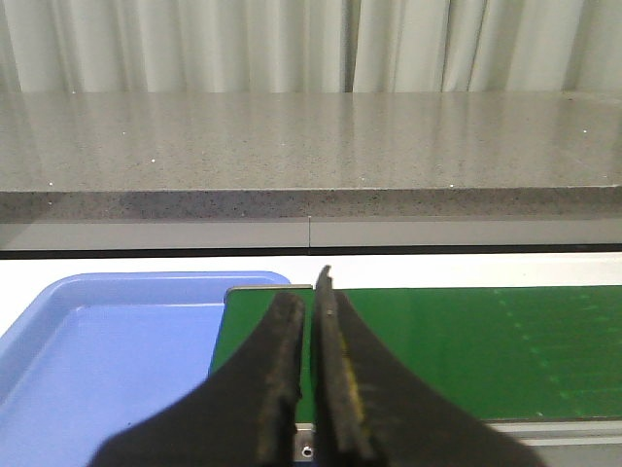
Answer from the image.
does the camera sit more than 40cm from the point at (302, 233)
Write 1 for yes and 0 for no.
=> 1
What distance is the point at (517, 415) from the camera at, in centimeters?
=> roughly 30.5cm
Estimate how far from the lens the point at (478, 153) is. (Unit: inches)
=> roughly 28.7in
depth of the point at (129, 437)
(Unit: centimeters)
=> roughly 6.1cm
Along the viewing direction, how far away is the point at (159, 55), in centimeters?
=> roughly 109.3cm
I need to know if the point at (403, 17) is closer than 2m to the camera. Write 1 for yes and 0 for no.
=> 1
